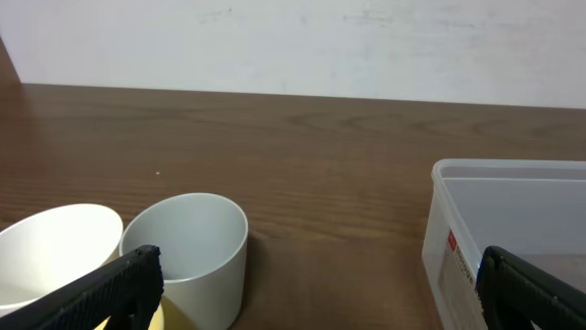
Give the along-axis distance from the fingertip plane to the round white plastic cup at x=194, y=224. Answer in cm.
Approx. 13.0 cm.
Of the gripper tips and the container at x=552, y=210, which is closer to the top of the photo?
The container at x=552, y=210 is nearer the top of the photo than the gripper tips.
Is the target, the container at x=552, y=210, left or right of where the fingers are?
That's right.
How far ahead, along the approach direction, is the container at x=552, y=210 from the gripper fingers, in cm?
16.6 cm in the pointing direction.
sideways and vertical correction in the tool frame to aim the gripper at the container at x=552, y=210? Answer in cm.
The alignment correction needed for the container at x=552, y=210 in the end effector's frame is 21.0 cm to the right and 10.7 cm down.
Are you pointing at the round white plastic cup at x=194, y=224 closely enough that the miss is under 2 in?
no
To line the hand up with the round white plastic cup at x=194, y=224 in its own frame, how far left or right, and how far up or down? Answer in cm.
Go 9.3 cm to the left and 9.3 cm down.
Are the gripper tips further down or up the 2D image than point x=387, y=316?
In the 2D image, the gripper tips appear further up.
